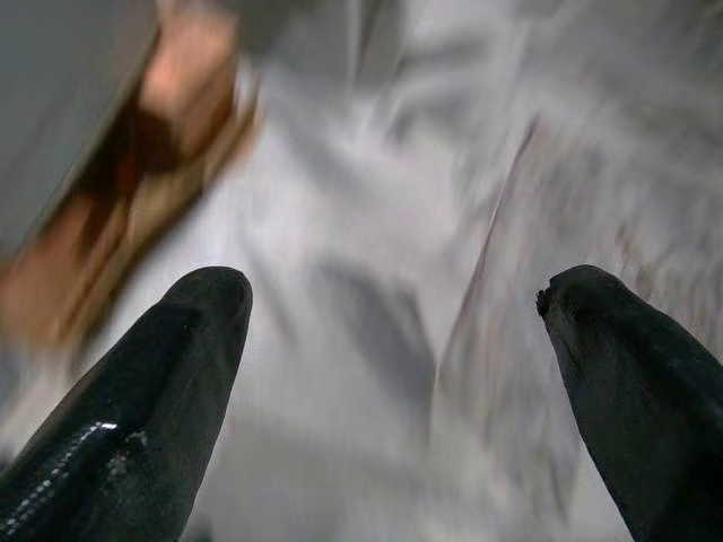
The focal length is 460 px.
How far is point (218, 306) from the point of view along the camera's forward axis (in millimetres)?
83

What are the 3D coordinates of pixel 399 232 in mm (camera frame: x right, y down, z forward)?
(80, -69, 934)

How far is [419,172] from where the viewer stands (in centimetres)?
100.7

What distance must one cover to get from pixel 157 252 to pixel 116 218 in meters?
0.091

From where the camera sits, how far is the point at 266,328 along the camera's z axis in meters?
0.796

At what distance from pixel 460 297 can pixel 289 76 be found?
61.3 centimetres

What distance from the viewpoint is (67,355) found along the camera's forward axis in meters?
0.696

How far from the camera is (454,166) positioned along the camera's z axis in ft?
3.414

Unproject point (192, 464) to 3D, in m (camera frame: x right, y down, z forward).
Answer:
(-0.027, 0.032, 0.074)

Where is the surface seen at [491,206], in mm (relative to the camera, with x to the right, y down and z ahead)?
(294, -134, 1023)

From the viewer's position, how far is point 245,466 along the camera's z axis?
27.50 inches

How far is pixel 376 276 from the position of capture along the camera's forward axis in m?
0.884

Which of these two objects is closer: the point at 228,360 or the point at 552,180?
the point at 228,360

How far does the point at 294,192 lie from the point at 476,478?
0.620 metres

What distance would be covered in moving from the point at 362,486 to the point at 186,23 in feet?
2.662

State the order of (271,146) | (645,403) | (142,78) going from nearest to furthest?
(645,403) → (142,78) → (271,146)

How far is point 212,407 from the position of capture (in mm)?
80

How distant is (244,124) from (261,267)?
294 millimetres

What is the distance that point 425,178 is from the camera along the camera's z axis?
1005 millimetres

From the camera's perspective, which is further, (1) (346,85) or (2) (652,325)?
(1) (346,85)

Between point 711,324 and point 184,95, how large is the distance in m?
1.206

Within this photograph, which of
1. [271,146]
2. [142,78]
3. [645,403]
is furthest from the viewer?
[271,146]

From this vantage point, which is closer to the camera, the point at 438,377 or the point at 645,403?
the point at 645,403
